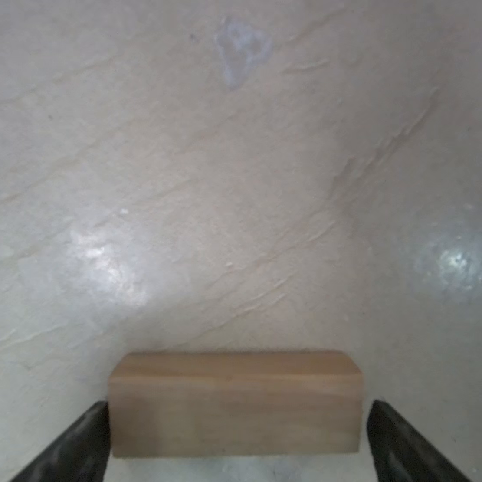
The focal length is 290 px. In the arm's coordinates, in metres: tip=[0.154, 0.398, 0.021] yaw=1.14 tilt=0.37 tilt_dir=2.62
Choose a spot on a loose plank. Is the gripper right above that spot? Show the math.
Loose plank: at (236, 383)
Going straight down, the gripper lands at: (238, 424)
Gap right in the picture ≈ -0.002 m
Gap up in the picture ≈ 0.018 m
Picture right, in the arm's axes = (cos(yaw), sin(yaw)) = (cos(1.14), sin(1.14)) = (0.418, 0.909)
Picture up, in the arm's axes = (-sin(yaw), cos(yaw)) = (-0.909, 0.418)
Move = gap right * picture right + gap up * picture up = -0.002 * (0.418, 0.909) + 0.018 * (-0.909, 0.418) = (-0.017, 0.006) m
Target = tip + move = (0.154, 0.398) + (-0.017, 0.006) = (0.137, 0.404) m
Length of the move = sqrt((-0.017)^2 + 0.006^2) = 0.018 m
Lined up (within 0.02 m)? 0.018 < 0.02, so yes
